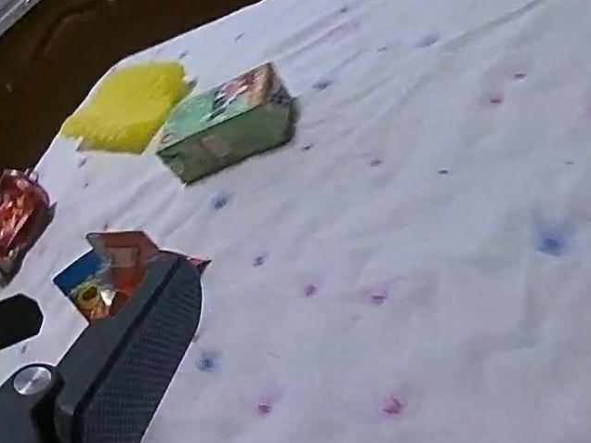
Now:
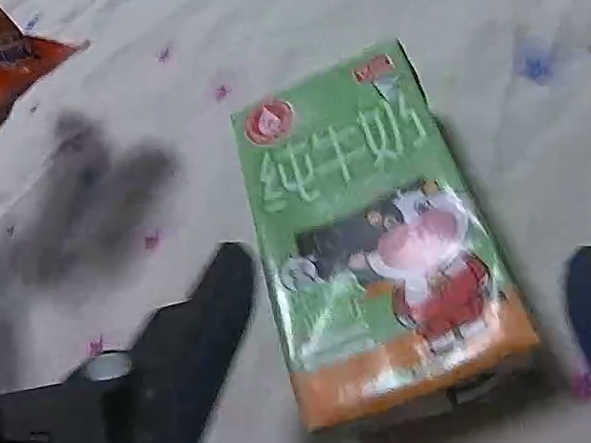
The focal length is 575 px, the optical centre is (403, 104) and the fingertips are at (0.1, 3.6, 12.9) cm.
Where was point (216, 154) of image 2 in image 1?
[310, 342]
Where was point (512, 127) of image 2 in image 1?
[536, 295]
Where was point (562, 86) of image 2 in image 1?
[573, 254]
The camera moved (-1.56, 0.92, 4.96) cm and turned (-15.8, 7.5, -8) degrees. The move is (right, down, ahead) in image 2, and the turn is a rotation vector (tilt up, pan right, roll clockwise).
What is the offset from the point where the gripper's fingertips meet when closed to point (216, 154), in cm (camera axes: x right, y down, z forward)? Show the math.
Same point in image 1: (310, 342)
Lens distortion: too large to triangulate
Depth ~ 17.7 cm
Right of the camera ~ -6.0 cm
Down from the camera ~ 1.6 cm
Offset = (right, down, depth) - fingertips = (-6.0, 1.6, 17.7) - (0.1, 3.6, 12.9) = (-6.1, -2.0, 4.8) cm
Between the fingers? no
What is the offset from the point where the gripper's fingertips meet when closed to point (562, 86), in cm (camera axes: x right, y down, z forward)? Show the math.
Same point in image 1: (573, 254)
Lens distortion: large, but it has little effect on this depth
Without the rotation = (573, 254) rotated by (15.8, -7.5, 8) degrees = (479, 106)
Parallax in x = 479 - 562 = -83 px
Pixels from centre = 479 - 403 = 76 px
Depth = (focal length * move right - pixels from centre * move ahead) / parallax = (575 * (-1.56) - 76 * 4.96) / (-83) = (-897 - 376.96) / (-83) = -1273.96 / (-83) = 15.3 cm
Right of the camera = (x - centre x) * depth / focal length = (562 - 403) * 15.3 / 575 = 4.2 cm
Down from the camera = (y - centre y) * depth / focal length = (86 - 104) * 15.3 / 575 = -0.5 cm
Offset = (right, down, depth) - fingertips = (4.2, -0.5, 15.3) - (0.1, 3.6, 12.9) = (4.1, -4.1, 2.4) cm
Between the fingers? no
